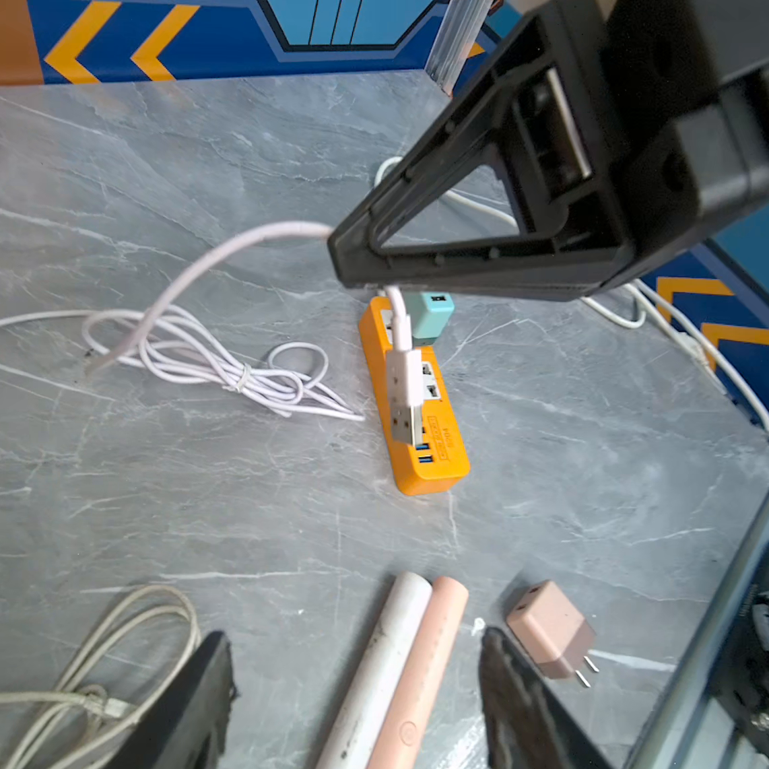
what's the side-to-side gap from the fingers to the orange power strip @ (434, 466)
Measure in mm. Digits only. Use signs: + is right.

55

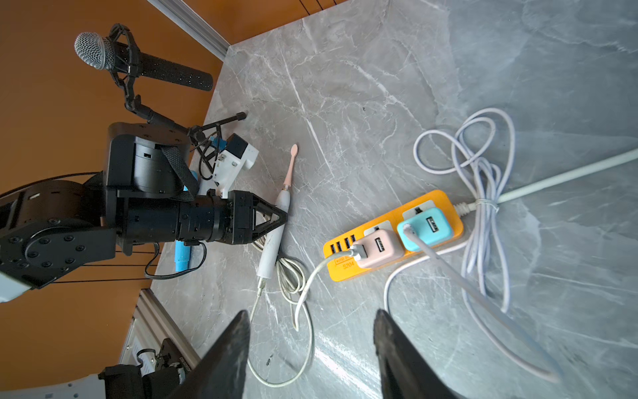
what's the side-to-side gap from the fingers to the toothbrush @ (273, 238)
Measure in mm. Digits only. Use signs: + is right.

-67

